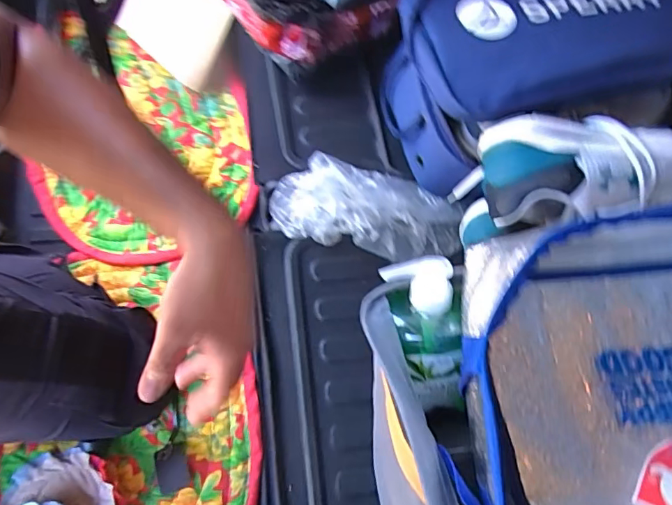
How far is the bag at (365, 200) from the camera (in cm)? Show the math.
Edges: (270, 196), (460, 241)
True span ≈ 23.7 cm
Span in pixels = √((460 - 270)² + (241 - 196)²) = 195 px
Focal length ≈ 490 px
Depth = focal length × true span / span in pixels = 490 × 23.7 / 195 = 59.6 cm
